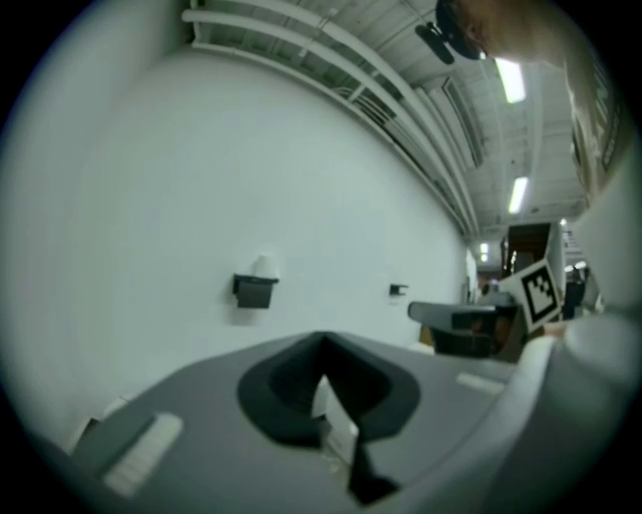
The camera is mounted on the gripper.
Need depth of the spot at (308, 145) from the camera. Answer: Maybe 80.1 cm.
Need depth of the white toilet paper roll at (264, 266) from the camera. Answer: Maybe 59.5 cm.
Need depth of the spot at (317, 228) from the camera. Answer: Maybe 82.9 cm.
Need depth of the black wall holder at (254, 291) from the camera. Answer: Maybe 55.0 cm.
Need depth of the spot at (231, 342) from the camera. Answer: Maybe 56.8 cm.
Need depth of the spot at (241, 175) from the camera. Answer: Maybe 60.6 cm.
